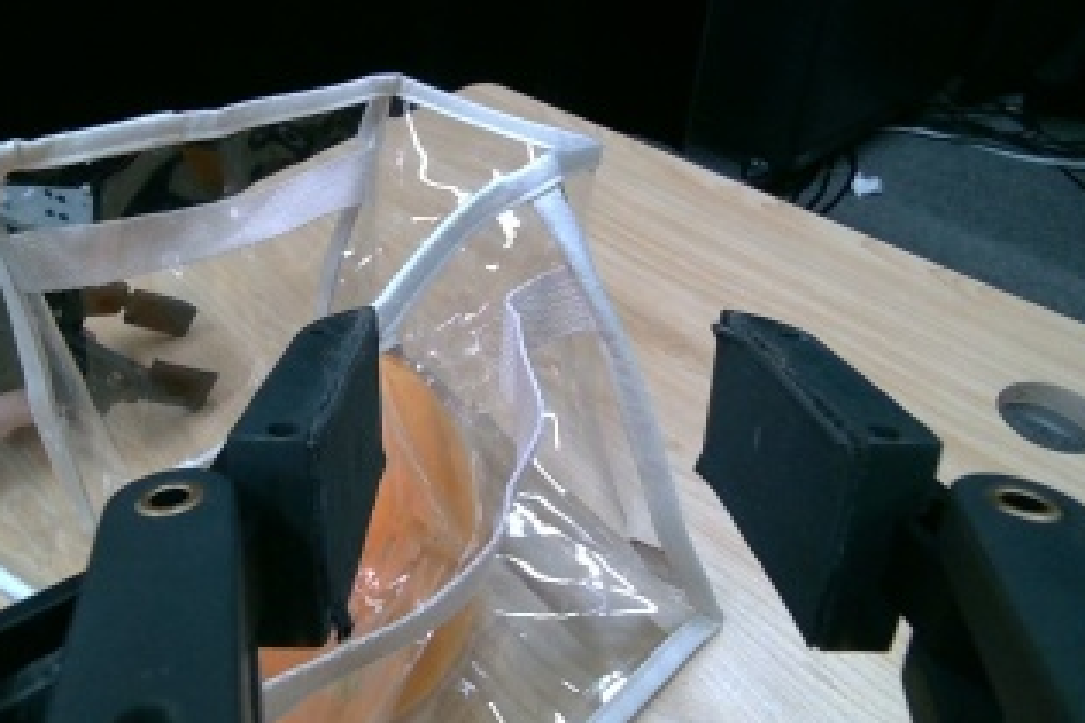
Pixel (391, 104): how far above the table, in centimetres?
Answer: around 15.4 centimetres
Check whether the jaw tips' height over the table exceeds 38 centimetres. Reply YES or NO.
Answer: NO
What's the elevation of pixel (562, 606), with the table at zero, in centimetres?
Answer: around 0.0 centimetres
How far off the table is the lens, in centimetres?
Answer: around 31.4 centimetres
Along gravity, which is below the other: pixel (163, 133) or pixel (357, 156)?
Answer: pixel (357, 156)
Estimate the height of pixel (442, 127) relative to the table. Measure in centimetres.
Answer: around 14.3 centimetres
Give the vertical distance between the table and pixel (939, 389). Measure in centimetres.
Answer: around 0.0 centimetres
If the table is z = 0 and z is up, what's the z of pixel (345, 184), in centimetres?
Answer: around 12.7 centimetres
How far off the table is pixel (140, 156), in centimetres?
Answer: around 18.2 centimetres
